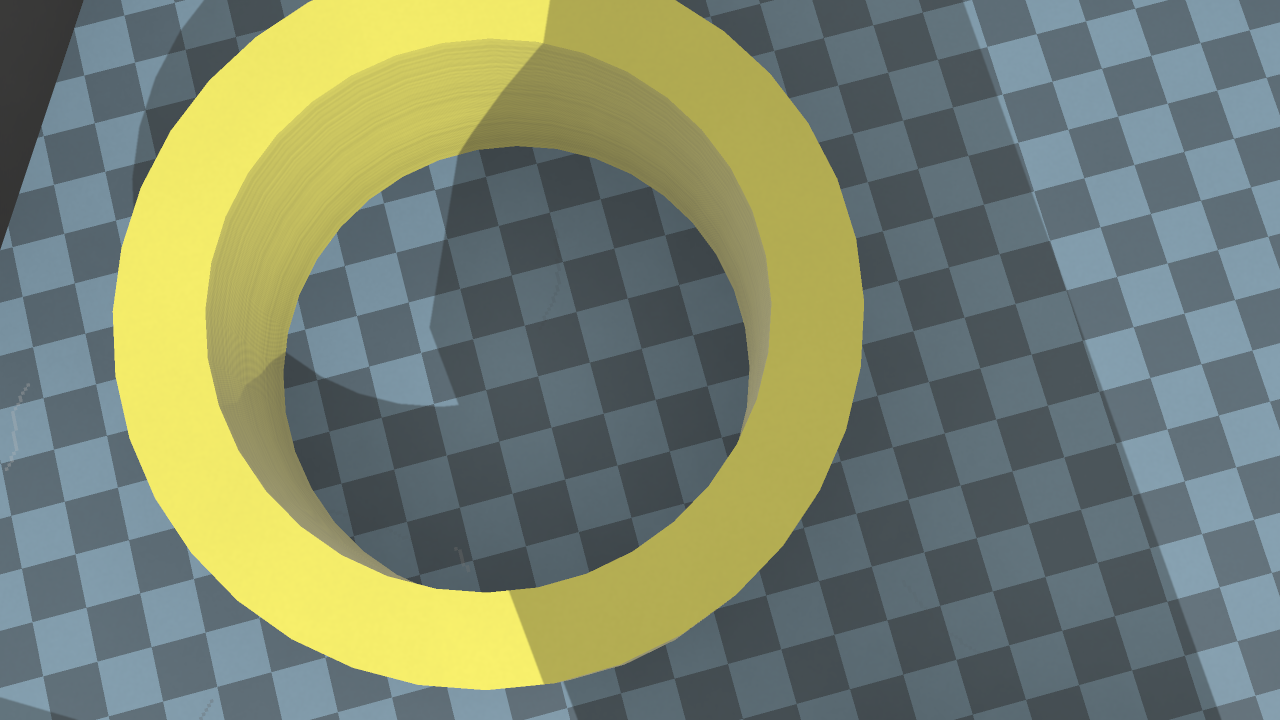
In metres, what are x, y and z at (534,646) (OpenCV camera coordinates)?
(-0.014, 0.037, 0.212)

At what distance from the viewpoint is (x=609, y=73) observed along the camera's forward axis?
0.754 ft

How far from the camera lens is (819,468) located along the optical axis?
21.6 cm

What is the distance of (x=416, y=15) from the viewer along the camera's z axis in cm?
22.8

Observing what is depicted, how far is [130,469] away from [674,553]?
0.101 m

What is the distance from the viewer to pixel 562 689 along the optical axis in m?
0.258

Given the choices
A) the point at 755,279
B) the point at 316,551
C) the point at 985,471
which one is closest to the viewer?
the point at 316,551

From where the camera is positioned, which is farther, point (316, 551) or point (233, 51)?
point (233, 51)

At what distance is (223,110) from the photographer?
0.225 m

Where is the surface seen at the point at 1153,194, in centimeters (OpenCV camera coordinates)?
(8.5, -2.7, 27.2)

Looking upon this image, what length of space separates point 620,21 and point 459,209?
0.057 meters

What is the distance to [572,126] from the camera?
0.853ft

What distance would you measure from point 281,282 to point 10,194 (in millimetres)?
51

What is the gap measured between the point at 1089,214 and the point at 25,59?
0.175 m

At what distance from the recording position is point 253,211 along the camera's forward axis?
0.232 meters

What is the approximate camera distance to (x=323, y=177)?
24.9 cm

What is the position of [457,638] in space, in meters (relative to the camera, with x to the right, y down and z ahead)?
(-0.024, 0.036, 0.212)

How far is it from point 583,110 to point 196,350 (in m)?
0.070

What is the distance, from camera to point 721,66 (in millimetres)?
226

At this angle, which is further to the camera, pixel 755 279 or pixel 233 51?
pixel 233 51

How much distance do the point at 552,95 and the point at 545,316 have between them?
3.9 cm

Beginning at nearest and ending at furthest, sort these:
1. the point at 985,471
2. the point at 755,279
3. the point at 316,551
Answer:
1. the point at 316,551
2. the point at 755,279
3. the point at 985,471
